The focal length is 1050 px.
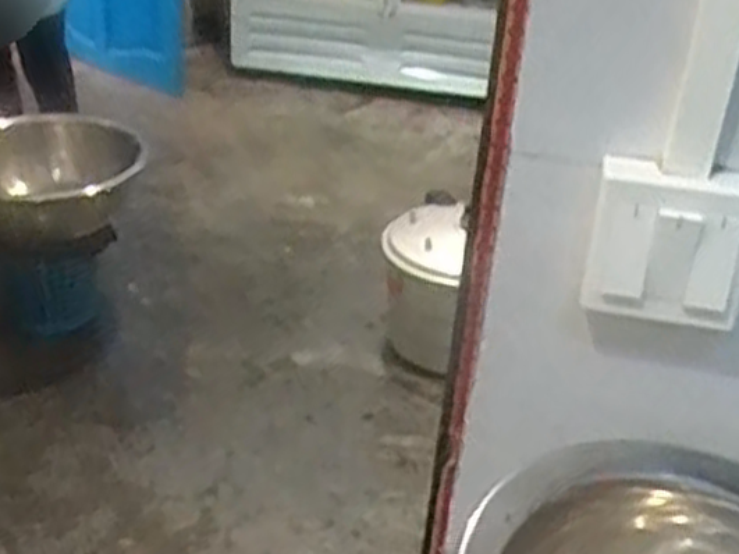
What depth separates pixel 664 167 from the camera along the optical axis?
562 mm

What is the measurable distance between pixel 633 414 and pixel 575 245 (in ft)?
0.392

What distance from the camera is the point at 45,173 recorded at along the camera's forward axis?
240.6 centimetres

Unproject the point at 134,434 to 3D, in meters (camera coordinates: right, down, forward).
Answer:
(-0.477, 0.321, 2.134)

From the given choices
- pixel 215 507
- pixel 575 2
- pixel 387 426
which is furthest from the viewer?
pixel 387 426

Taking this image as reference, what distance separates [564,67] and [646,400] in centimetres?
21.4

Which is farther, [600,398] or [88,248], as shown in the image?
[88,248]

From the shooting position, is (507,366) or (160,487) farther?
(160,487)

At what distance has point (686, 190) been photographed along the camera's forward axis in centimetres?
54.9

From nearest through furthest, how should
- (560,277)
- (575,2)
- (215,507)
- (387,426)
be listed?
(575,2)
(560,277)
(215,507)
(387,426)

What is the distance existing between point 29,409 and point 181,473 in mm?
364

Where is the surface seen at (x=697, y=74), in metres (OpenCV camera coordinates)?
(0.166, -0.103, 0.535)

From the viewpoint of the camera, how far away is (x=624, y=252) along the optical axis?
57.1cm

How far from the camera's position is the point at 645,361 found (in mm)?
630

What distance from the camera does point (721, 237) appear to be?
1.823 feet

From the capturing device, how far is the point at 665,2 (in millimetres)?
525

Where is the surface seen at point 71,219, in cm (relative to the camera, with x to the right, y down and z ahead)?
(-63.6, -12.3, 224.6)

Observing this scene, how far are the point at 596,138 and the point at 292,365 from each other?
73.18 inches

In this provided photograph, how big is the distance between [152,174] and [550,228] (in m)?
2.399

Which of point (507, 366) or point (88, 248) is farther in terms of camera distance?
point (88, 248)

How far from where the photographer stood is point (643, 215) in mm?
558

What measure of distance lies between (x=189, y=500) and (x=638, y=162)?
5.200 feet

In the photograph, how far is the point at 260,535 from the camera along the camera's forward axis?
1.938 m
